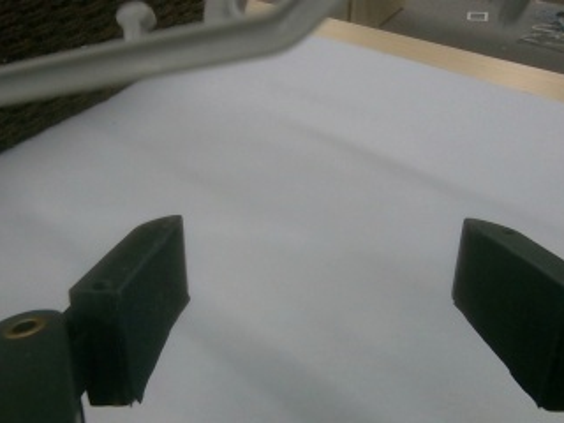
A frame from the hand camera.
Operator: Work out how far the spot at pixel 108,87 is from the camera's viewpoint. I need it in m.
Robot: 0.398 metres
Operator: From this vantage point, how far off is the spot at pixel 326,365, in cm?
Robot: 20.8 centimetres
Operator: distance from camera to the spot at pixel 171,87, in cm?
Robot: 41.0 centimetres
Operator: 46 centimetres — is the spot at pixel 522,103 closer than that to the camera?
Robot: yes
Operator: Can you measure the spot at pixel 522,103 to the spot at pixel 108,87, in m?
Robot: 0.407 metres
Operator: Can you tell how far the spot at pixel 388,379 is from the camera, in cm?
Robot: 20.0 centimetres
